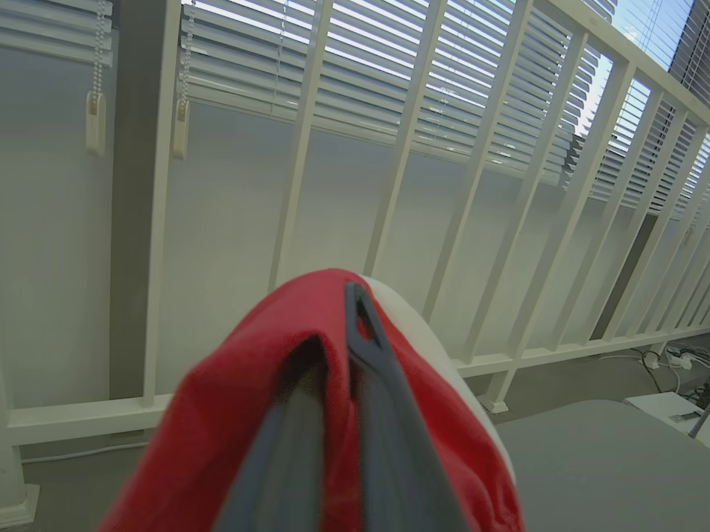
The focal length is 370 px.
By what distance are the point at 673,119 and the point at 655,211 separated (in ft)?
1.07

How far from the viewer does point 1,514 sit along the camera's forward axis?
476 mm

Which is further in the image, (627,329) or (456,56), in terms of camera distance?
(627,329)

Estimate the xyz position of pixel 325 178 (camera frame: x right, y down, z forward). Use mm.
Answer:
(-57, -172, 716)

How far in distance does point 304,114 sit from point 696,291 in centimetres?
204.7

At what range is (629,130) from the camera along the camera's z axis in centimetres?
103.3

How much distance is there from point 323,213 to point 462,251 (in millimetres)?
385

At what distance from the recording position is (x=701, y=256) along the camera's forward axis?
158.6 centimetres

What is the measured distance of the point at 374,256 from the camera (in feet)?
2.33

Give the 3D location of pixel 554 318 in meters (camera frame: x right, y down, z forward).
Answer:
(0.653, 0.172, 1.236)

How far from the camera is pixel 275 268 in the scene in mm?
617

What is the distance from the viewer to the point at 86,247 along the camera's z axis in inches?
26.52

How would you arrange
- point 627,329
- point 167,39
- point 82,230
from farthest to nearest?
1. point 627,329
2. point 82,230
3. point 167,39

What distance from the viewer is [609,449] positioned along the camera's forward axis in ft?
1.86

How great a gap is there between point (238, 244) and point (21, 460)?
0.53 m

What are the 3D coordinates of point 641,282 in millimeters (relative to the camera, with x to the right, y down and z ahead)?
(1117, 64, 1478)

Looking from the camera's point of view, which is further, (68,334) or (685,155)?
(685,155)

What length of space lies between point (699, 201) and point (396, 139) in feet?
4.54

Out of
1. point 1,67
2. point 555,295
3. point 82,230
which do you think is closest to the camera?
point 1,67

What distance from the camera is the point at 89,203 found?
0.65 metres

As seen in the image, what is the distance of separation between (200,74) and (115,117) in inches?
6.85

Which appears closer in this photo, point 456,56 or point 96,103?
point 96,103

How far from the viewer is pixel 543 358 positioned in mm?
1190
